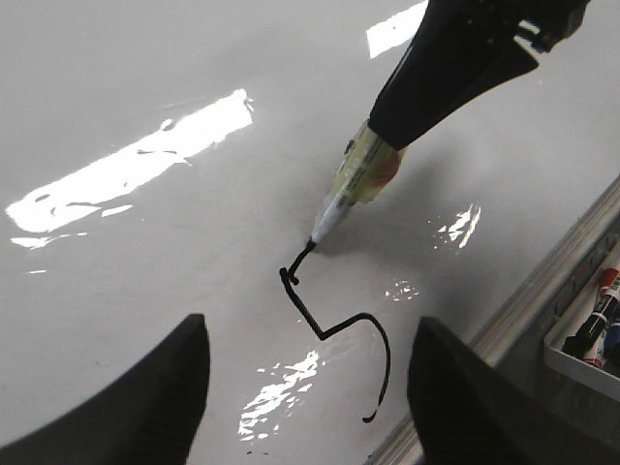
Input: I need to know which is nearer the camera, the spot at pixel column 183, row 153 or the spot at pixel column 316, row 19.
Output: spot at pixel column 183, row 153
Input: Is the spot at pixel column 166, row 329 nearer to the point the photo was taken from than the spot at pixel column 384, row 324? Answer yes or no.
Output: yes
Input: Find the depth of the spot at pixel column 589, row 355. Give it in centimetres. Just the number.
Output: 42.7
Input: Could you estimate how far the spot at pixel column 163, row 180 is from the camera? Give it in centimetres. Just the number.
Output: 25.6
